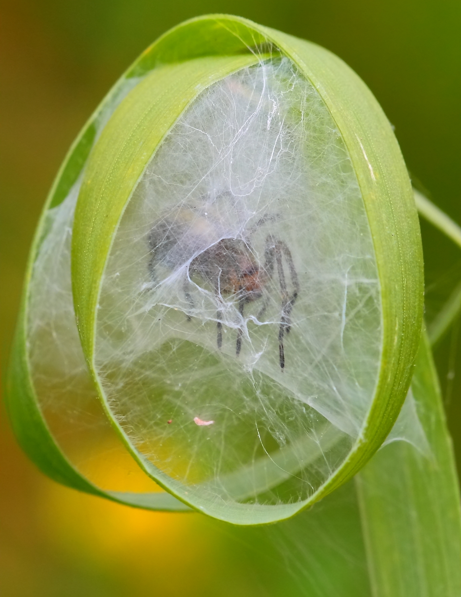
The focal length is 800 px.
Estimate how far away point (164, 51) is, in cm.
5.4
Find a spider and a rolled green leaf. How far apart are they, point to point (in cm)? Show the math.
Spider: at (225, 266), depth ~ 5.1 cm
Rolled green leaf: at (224, 283), depth ~ 5.1 cm
Difference across the image ~ 0.1 cm
Depth difference = 5.1 - 5.1 = 0.0 cm
Total distance = sqrt(difference across the image**2 + depth difference**2) = sqrt(0.1**2 + 0.0**2) = 0.1 cm
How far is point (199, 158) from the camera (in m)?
0.051
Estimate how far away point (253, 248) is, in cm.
5.1
